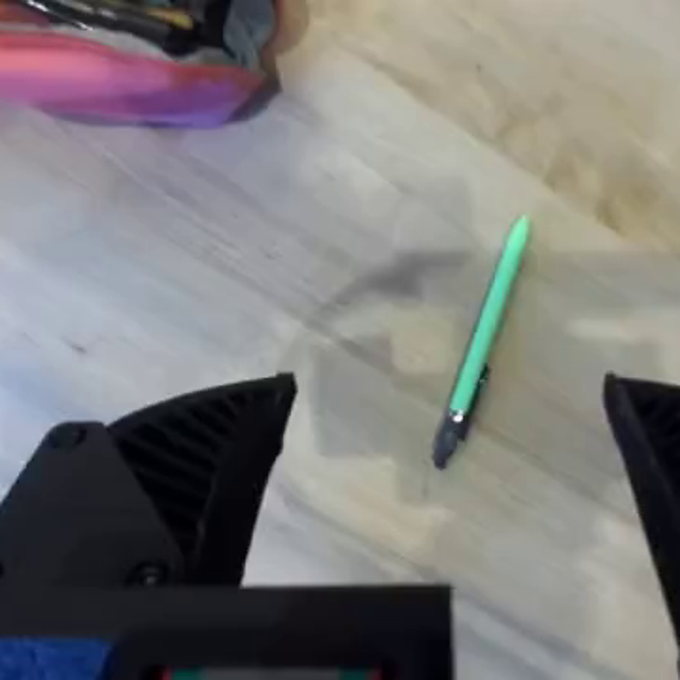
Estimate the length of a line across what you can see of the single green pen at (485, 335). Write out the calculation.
Actual size ~ 14.6 cm
Edge pixels: (440, 468), (526, 218)
Apparent size = sqrt((526 - 440)**2 + (468 - 218)**2) = 264 px
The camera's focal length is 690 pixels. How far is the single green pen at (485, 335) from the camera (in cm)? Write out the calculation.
Depth = focal length * actual size / apparent size = 690 * 14.6 / 264 = 38.2 cm
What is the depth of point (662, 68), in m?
0.385
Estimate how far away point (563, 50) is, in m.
0.380
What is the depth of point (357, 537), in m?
0.390
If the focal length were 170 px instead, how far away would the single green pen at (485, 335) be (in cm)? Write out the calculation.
Depth = focal length * actual size / apparent size = 170 * 14.6 / 264 = 9.4 cm
